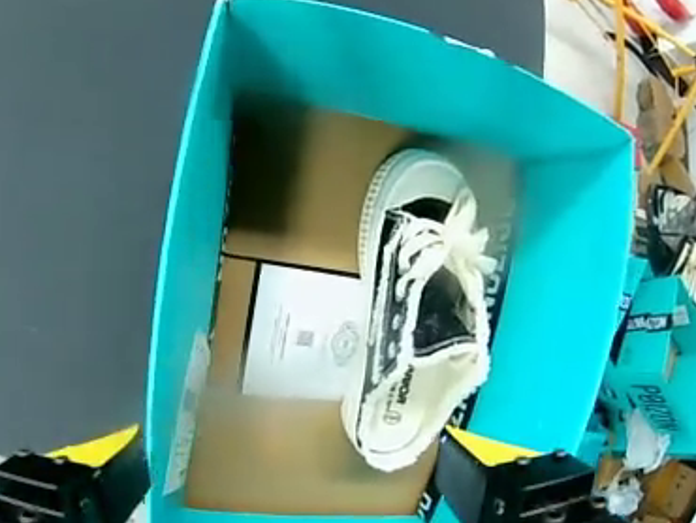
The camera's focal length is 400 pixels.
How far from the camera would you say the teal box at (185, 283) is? It's 7.6 inches away.
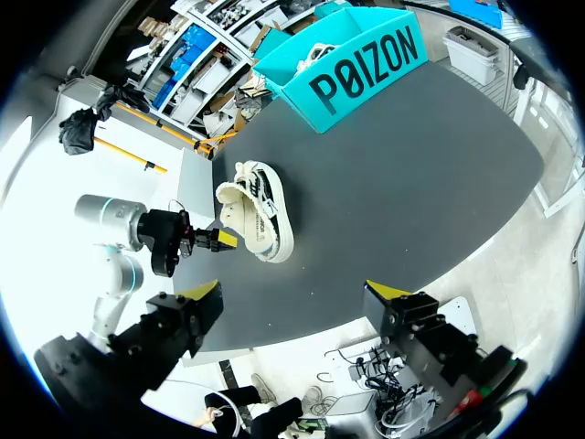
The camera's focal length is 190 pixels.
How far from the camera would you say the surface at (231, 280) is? It's 18.0 inches away.
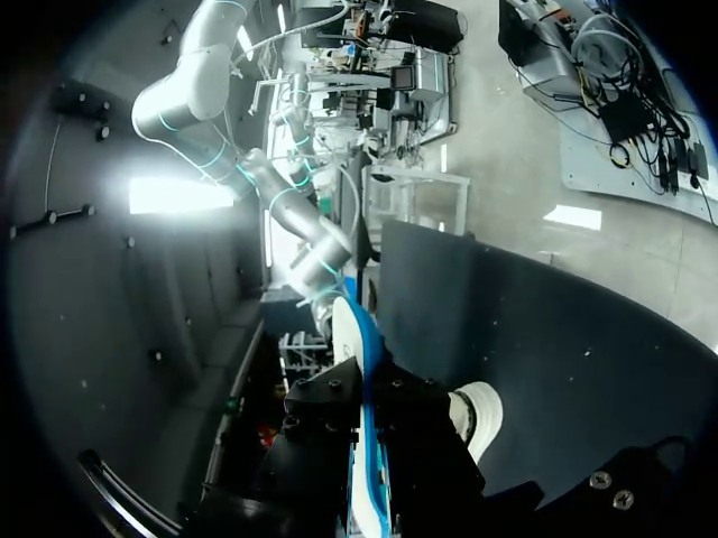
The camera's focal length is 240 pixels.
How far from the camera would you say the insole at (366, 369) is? It's 3.9 inches away.
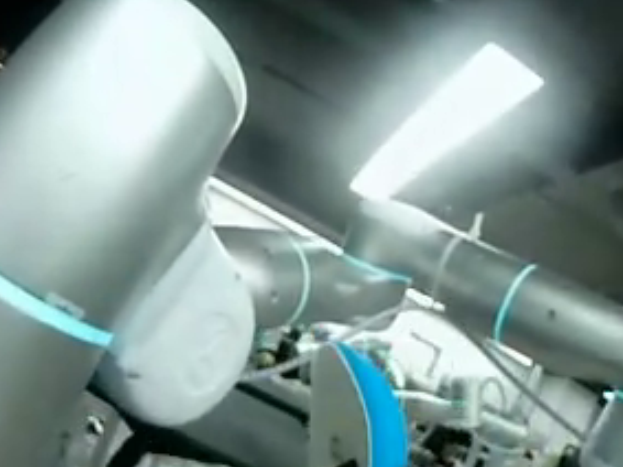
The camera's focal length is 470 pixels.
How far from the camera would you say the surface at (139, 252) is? It's 5.9 inches away.
